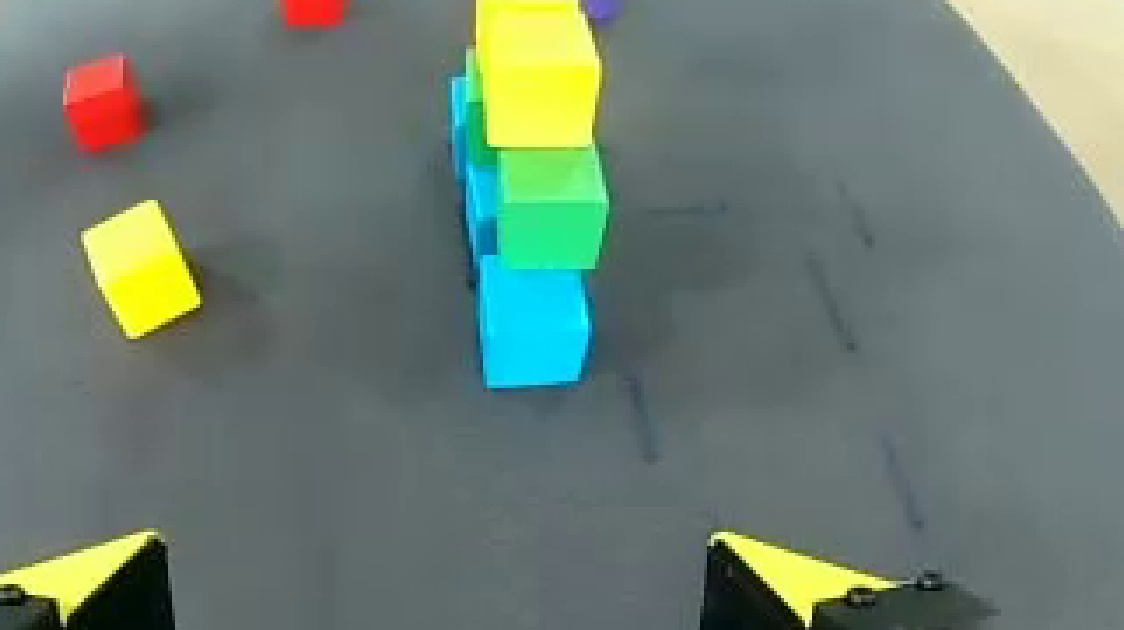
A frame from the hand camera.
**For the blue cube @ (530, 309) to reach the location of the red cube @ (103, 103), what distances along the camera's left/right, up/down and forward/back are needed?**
18.0 cm to the left, 8.9 cm up and 8.3 cm forward

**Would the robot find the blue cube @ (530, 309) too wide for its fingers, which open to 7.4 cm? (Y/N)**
N

